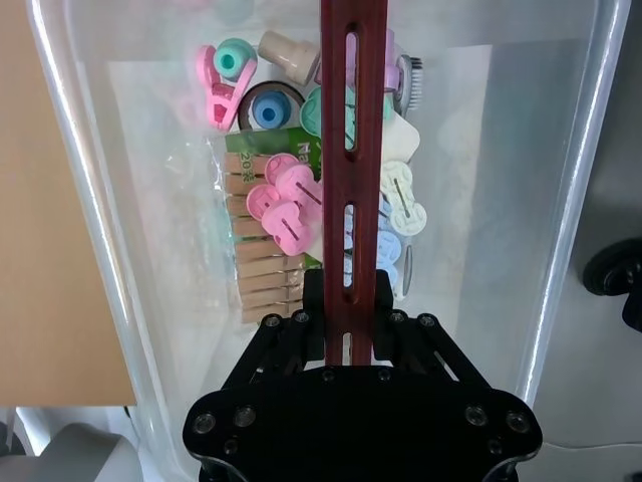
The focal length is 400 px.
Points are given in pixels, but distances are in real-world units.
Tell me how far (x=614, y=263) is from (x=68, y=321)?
1092 mm

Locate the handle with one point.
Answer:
[352, 151]

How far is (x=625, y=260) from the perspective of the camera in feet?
2.980

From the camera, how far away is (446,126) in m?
0.334

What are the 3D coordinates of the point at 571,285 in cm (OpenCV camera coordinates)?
(63.2, 11.0, 97.8)

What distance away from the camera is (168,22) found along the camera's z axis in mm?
295

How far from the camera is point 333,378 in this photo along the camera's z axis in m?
0.121

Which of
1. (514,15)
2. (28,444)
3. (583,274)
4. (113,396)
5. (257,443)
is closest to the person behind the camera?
(257,443)

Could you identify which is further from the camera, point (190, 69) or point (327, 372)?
point (190, 69)

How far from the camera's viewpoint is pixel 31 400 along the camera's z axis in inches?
19.49

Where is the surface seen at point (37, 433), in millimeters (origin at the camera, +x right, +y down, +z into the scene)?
(-491, 334, 681)

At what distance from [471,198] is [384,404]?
0.291 m

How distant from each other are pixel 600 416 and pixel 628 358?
7.97 inches

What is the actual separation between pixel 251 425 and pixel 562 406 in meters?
1.315

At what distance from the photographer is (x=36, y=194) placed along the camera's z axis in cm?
39.1

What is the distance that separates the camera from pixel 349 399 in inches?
4.47

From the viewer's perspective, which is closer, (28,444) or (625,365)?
(28,444)

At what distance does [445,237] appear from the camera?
377mm
